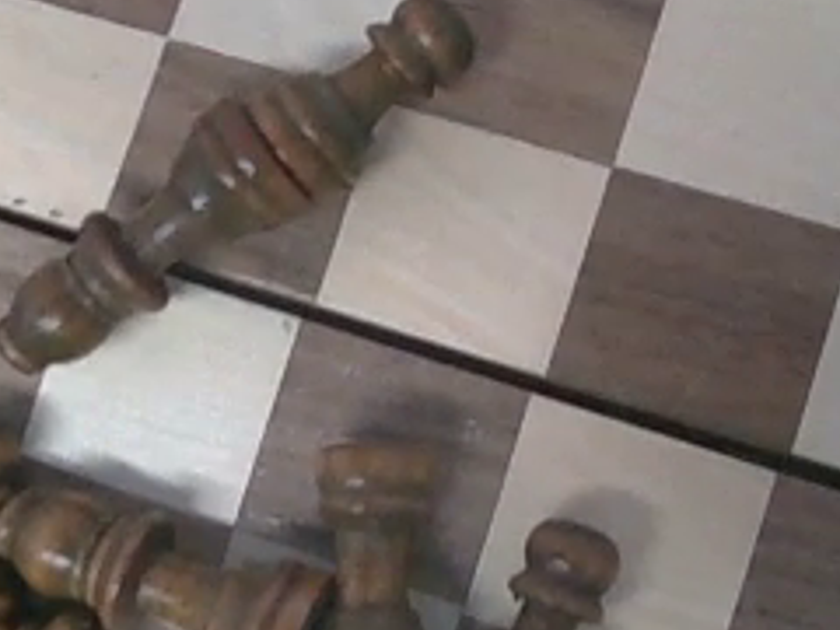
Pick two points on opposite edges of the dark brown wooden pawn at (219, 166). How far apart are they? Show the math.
Physical size ≈ 1.4 cm
Endpoints: (195, 128), (260, 228)
Size in the image = sqrt((260 - 195)^2 + (228 - 128)^2) = 119 px
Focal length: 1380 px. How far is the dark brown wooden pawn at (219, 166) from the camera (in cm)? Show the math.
Distance from the camera = focal length * physical size / size in the image = 1380 * 1.4 / 119 = 16.2 cm
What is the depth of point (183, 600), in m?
0.161
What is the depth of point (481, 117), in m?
0.174
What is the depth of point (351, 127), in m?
0.163
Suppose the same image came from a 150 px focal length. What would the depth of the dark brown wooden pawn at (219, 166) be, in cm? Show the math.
Distance from the camera = focal length * physical size / size in the image = 150 * 1.4 / 119 = 1.8 cm
